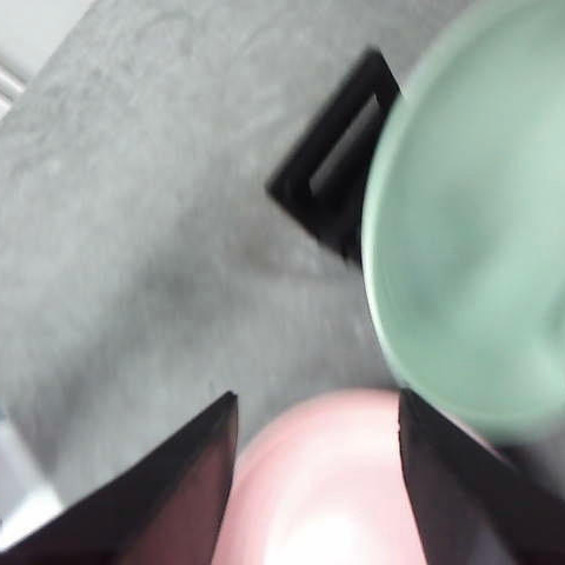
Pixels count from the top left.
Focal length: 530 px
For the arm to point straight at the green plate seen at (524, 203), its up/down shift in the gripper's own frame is 0.011m up.
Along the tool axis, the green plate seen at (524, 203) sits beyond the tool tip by 0.163m.
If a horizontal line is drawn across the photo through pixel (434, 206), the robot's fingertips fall below it.
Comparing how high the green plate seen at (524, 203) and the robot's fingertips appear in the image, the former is higher.
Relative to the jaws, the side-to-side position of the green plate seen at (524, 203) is 0.106m right.
